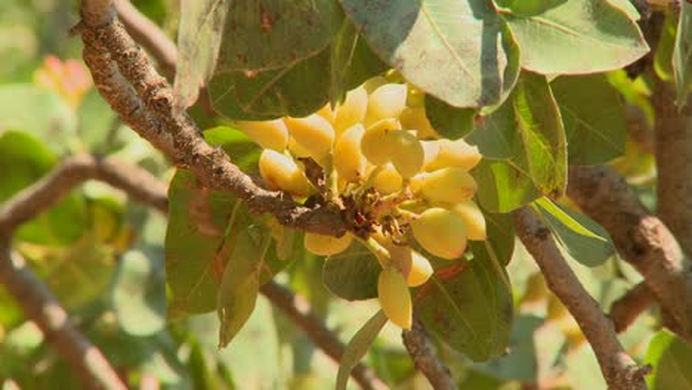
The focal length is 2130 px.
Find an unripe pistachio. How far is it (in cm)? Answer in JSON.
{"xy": [395, 297], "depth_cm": 70.2}
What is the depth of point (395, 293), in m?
0.702
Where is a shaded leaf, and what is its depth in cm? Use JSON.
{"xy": [469, 306], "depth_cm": 78.1}
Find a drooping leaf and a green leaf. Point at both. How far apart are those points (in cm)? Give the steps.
Drooping leaf: at (521, 148), depth ≈ 68.0 cm
Green leaf: at (195, 244), depth ≈ 76.7 cm
Difference across the image ≈ 11.5 cm
Depth difference = 76.7 - 68.0 = 8.7 cm
Total distance = √(difference across the image² + depth difference²) = √(11.5² + 8.7²) = 14.4 cm
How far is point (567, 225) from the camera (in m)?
0.738
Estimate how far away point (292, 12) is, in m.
0.636
